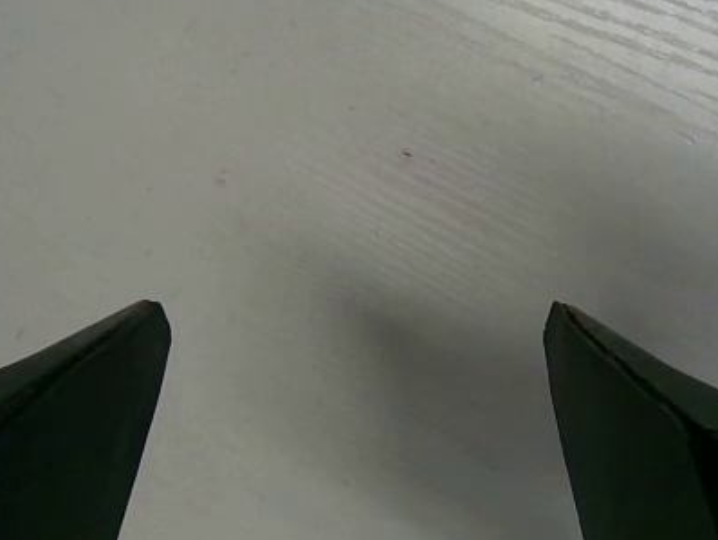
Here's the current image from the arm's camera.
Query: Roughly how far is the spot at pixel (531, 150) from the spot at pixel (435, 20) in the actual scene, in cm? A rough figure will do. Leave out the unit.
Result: 5
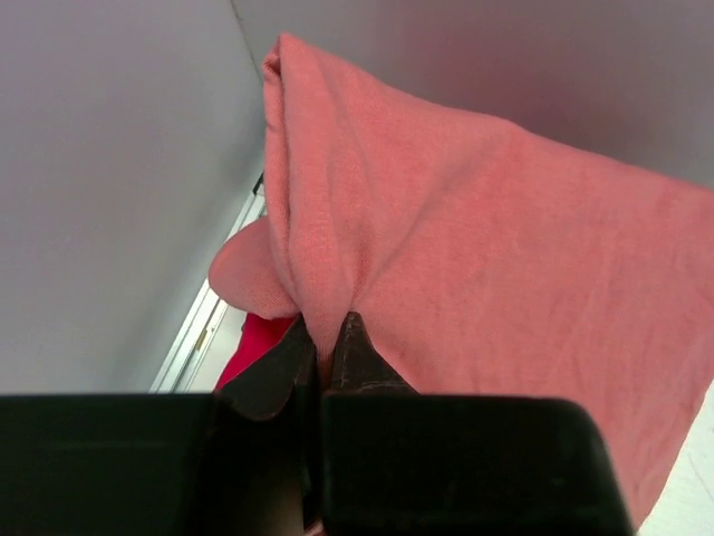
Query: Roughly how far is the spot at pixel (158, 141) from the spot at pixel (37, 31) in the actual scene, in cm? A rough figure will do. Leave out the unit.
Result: 9
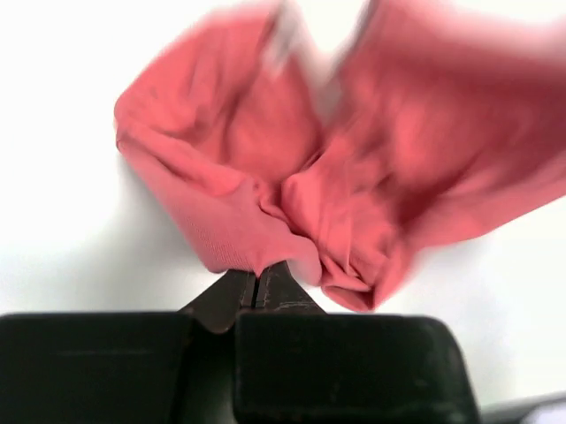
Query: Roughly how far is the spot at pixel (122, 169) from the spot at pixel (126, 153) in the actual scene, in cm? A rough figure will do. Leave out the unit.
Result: 3
